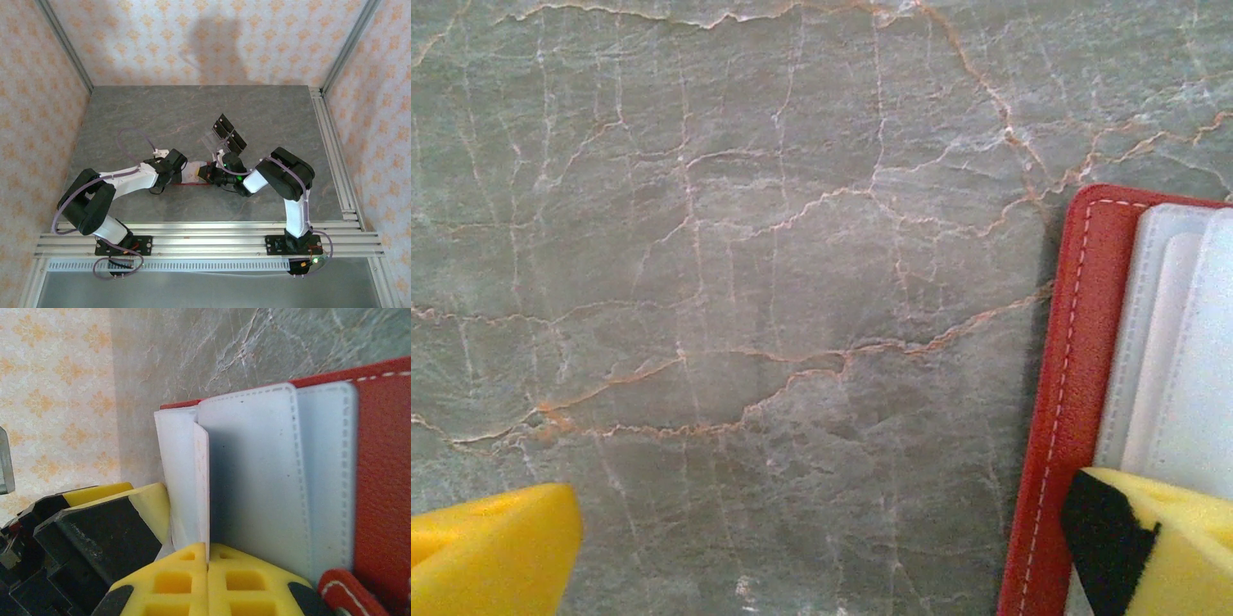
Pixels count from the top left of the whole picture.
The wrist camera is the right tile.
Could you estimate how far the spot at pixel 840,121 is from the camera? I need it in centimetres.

11.2 centimetres

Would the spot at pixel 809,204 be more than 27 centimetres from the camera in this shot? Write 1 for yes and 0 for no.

0

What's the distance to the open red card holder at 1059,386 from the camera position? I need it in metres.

0.099 metres

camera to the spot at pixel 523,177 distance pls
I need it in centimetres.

12.3 centimetres

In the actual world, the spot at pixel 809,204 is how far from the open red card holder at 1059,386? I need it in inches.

2.5 inches

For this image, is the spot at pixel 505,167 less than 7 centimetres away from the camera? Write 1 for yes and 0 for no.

0

